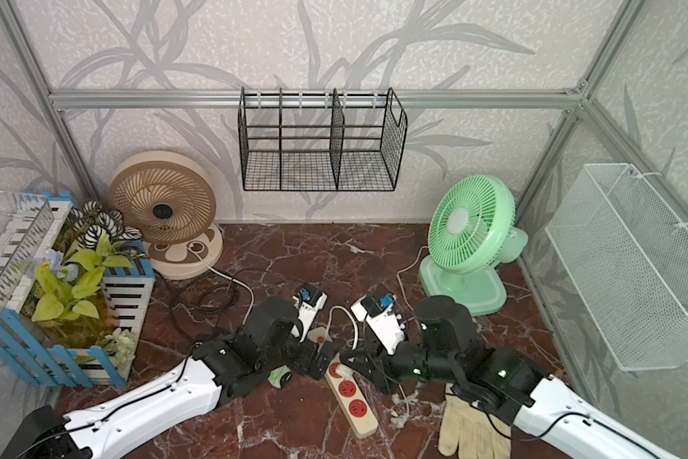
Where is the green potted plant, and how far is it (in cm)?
(65, 283), 81.7 cm
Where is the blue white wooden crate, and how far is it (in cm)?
(52, 305), 74.6 cm
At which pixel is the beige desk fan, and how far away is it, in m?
(166, 198), 0.936 m
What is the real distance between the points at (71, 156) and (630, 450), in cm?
117.3
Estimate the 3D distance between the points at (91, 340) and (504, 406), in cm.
81.6
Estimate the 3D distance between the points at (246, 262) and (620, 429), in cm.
85.6
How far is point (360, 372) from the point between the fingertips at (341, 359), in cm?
4.3
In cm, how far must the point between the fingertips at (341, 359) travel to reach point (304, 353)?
6.3
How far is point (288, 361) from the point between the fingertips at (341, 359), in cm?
9.0
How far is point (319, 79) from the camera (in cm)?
95.8
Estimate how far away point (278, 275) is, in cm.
111.8
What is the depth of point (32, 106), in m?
0.934
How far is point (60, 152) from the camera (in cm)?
104.1
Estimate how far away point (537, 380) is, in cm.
51.4
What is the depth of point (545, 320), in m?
1.054
